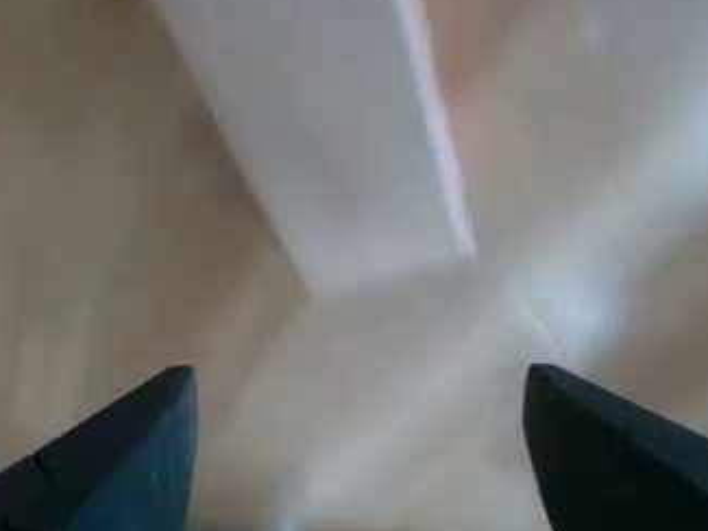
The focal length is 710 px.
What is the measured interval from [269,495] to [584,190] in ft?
0.46

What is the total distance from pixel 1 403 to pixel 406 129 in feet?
0.42

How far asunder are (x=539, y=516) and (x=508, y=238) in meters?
0.15

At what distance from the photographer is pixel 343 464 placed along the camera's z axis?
21.1 cm

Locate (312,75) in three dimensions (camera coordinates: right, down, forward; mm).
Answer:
(-6, -26, 97)

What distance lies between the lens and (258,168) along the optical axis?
0.11 metres

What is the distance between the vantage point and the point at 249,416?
18.6 cm

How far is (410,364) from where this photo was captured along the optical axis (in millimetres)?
176

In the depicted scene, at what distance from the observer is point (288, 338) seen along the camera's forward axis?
0.535 feet

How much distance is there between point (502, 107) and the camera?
122 millimetres

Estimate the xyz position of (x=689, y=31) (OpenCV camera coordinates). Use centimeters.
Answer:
(5.3, -3.7, 11.6)

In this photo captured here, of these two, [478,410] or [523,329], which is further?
[478,410]

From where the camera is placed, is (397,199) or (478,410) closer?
(397,199)

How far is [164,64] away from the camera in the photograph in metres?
0.11

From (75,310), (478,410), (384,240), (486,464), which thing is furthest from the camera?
(486,464)

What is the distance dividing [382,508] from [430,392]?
6.9 cm

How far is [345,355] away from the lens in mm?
171

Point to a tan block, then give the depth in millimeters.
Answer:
[321, 88], 99 millimeters
